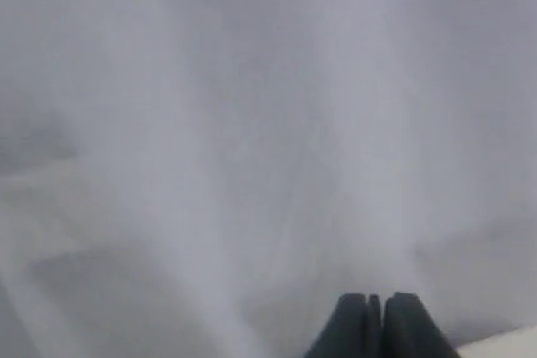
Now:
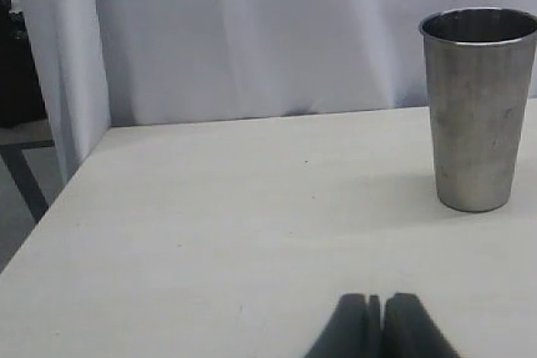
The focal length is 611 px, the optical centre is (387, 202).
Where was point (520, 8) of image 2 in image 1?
[403, 282]
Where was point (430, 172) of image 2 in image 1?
out of view
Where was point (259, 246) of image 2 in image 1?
out of view
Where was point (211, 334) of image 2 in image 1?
out of view
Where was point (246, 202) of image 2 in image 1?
out of view
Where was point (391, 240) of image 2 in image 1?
out of view
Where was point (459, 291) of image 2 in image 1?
out of view
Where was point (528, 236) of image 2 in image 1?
out of view
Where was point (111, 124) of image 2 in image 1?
out of view
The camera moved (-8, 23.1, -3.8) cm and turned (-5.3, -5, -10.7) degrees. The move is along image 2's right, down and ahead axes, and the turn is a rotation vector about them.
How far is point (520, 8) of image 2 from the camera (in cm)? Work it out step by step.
In image 1: (403, 282)
Lens distortion: small
With the camera's turn undone = (403, 282) rotated by (5.3, 5, 10.7) degrees = (446, 232)
Disparity in y = 232 - 8 = 224 px
Pixels from centre = 232 - 202 = 30 px
Depth = (focal length * move down - pixels from centre * move ahead) / disparity = (611 * 23.1 - 30 * (-3.8)) / 224 = (14114.1 - (-114)) / 224 = 14228.1 / 224 = 63.5 cm
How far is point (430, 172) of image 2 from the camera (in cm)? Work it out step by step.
In image 1: out of view, so can't triangulate
Depth by eye ~ 55.2 cm
